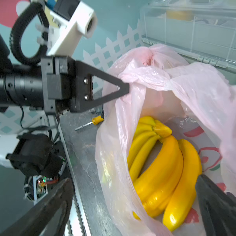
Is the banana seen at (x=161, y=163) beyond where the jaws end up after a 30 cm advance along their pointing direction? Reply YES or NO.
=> NO
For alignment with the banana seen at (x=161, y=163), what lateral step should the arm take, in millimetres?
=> right by 57
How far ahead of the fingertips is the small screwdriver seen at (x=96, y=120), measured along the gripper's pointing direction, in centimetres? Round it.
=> 37
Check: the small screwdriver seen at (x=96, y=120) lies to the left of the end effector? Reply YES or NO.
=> YES
